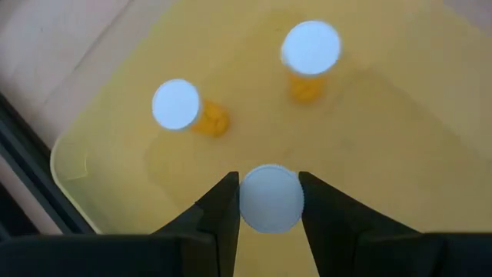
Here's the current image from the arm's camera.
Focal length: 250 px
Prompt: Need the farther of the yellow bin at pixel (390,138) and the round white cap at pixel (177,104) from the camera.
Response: yellow bin

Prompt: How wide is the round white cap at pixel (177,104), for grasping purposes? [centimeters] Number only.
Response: 2.5

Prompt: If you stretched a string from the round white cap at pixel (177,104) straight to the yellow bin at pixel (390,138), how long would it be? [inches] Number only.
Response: 5.4

